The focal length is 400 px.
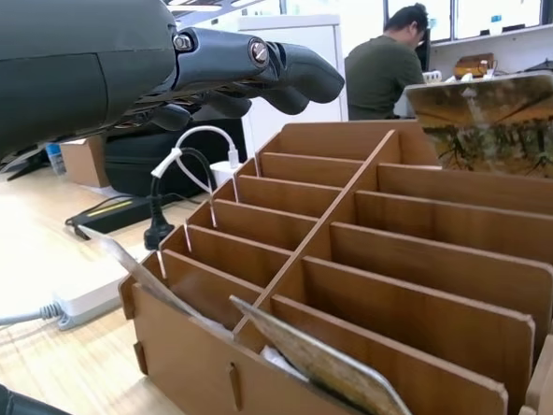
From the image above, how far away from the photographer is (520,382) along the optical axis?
13.7 centimetres

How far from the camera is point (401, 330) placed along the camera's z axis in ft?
0.533

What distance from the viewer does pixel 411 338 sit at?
161 mm

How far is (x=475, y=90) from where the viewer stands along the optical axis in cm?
15.4

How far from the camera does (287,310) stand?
0.569ft
